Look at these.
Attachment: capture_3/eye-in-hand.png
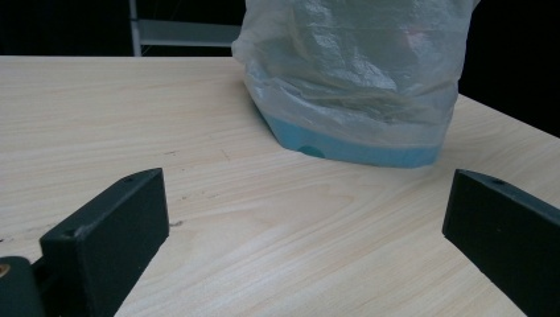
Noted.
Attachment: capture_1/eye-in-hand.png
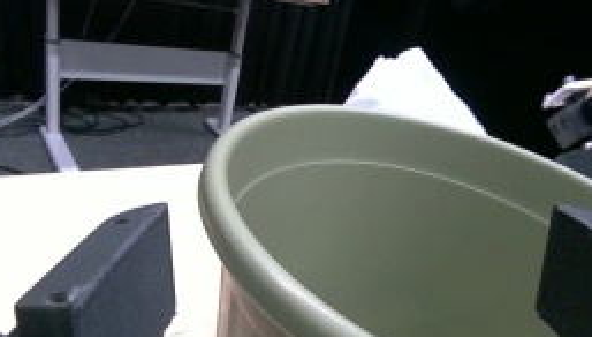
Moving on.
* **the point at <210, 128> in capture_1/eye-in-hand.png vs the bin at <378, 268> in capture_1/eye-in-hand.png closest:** the bin at <378, 268> in capture_1/eye-in-hand.png
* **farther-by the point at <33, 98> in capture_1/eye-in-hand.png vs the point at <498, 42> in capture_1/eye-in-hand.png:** 64.0 cm
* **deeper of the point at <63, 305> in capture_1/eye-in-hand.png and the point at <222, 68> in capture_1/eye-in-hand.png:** the point at <222, 68> in capture_1/eye-in-hand.png
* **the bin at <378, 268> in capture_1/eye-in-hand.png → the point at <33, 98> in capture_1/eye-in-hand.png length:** 228.9 cm
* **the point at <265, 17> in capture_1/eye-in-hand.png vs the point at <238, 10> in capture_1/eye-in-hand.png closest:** the point at <238, 10> in capture_1/eye-in-hand.png
